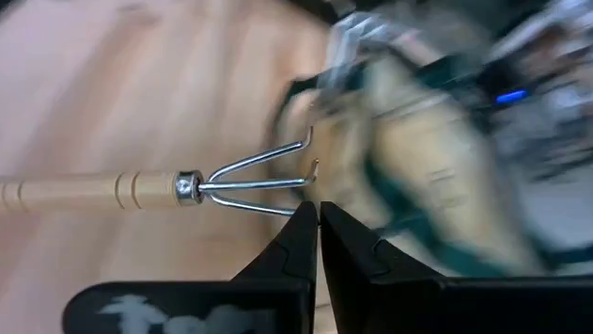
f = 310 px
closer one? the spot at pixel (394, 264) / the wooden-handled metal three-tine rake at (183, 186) The spot at pixel (394, 264).
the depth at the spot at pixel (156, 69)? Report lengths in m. About 0.291 m.
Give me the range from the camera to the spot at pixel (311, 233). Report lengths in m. About 0.079 m.
